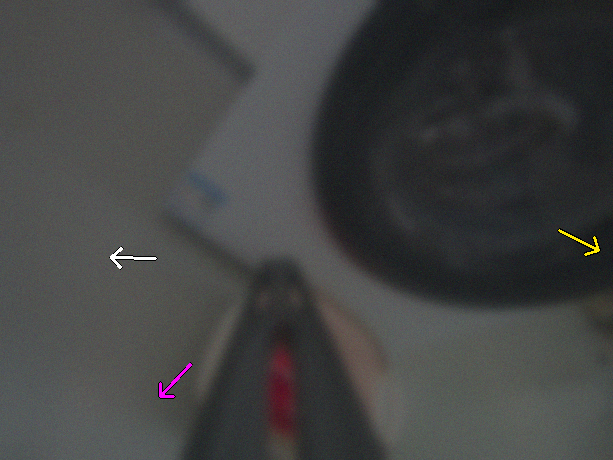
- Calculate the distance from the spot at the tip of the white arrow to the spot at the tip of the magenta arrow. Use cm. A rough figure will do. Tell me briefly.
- They're about 23 cm apart.
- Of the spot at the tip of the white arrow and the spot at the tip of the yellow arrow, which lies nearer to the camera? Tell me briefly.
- The spot at the tip of the yellow arrow, I think.
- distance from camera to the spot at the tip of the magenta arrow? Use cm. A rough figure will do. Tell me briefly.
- Maybe 43 cm.
